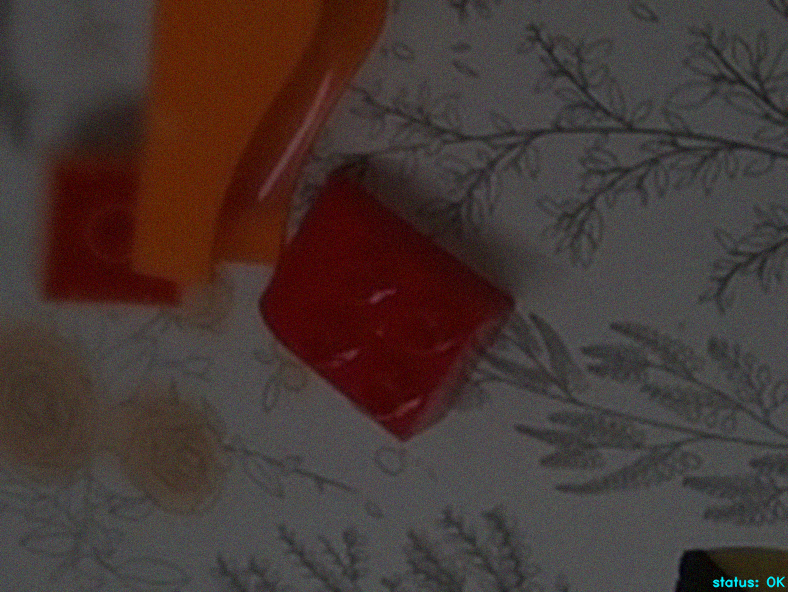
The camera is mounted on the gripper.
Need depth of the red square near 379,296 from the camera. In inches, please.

10.6 in

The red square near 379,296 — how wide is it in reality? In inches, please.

1.7 in

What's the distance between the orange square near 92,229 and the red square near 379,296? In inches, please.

2.7 in

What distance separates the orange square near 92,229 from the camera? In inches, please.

11.8 in

